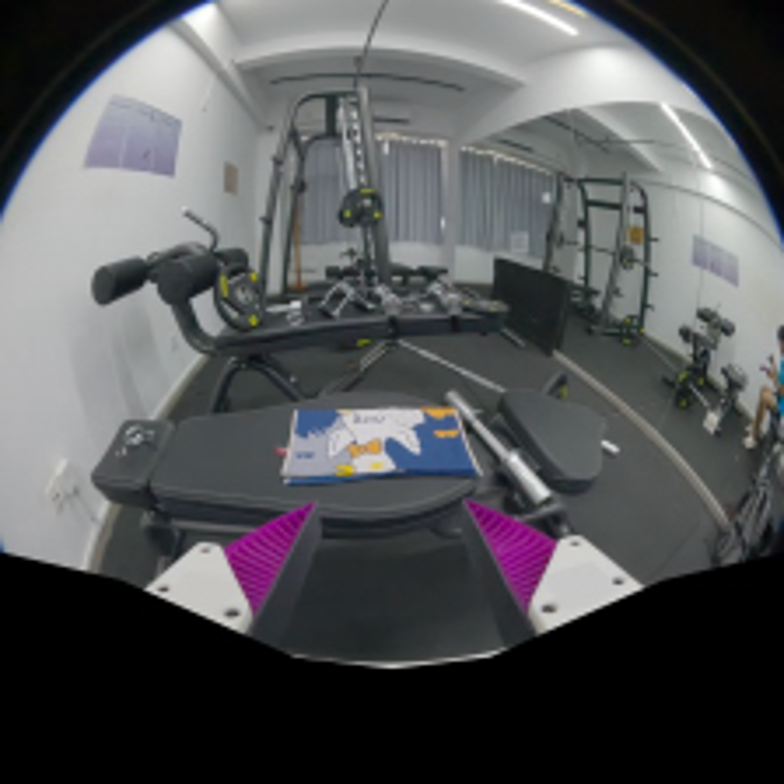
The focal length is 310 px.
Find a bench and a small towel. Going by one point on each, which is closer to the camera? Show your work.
Bench: at (306, 334), depth ~ 102.5 cm
Small towel: at (376, 439), depth ~ 60.8 cm
Compare the depths: 60.8 < 102.5
Closer to the camera: small towel
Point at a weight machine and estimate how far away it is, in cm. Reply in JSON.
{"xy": [358, 208], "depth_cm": 199.5}
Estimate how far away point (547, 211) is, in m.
4.692
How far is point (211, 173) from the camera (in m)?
1.731
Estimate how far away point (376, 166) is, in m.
1.967
